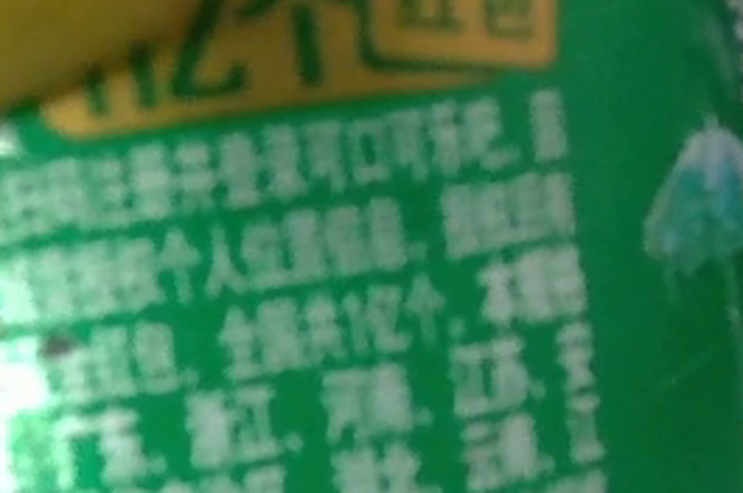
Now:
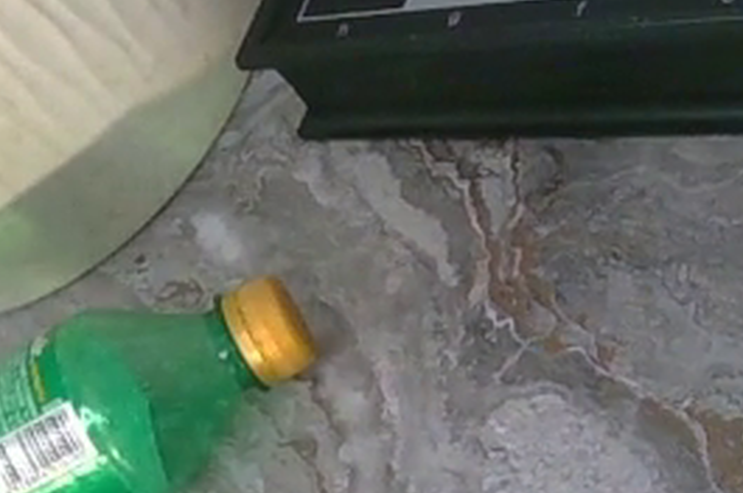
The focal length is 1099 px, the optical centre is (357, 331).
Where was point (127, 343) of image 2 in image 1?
hidden
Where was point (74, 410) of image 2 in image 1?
hidden
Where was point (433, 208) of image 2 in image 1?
out of view
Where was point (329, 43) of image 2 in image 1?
out of view
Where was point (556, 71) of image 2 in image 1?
out of view
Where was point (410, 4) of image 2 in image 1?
out of view
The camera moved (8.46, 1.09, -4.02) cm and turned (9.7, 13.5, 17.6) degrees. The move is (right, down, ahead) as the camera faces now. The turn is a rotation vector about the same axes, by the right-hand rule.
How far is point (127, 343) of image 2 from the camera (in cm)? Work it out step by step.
Match in image 1: hidden, so can't triangulate
Depth: about 31.5 cm
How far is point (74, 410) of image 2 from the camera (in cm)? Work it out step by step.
Match in image 1: hidden, so can't triangulate
Depth: about 30.1 cm
